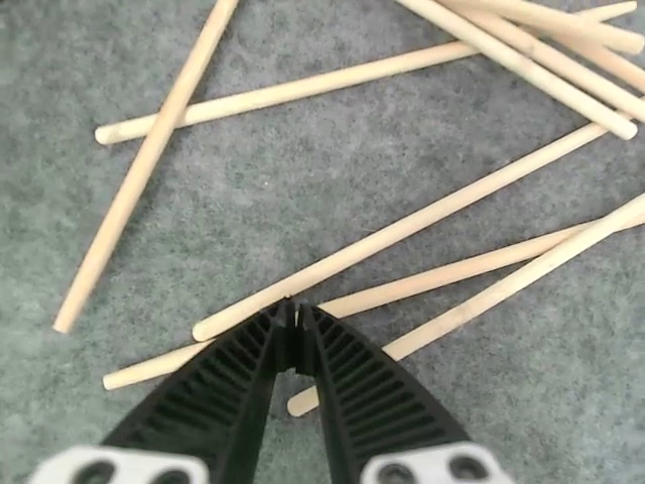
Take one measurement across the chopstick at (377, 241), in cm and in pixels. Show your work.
Actual size ≈ 15.3 cm
Edges: (194, 335), (602, 127)
Apparent size = √((602 - 194)² + (335 - 127)²) = 458 px
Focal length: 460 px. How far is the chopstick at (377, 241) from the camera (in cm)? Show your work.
Depth = focal length · actual size / apparent size = 460 · 15.3 / 458 = 15.4 cm
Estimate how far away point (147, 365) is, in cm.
13.1
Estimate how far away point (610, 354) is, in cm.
15.3
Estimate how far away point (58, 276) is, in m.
0.14
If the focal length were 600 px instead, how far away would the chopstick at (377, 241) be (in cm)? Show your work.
Depth = focal length · actual size / apparent size = 600 · 15.3 / 458 = 20.0 cm
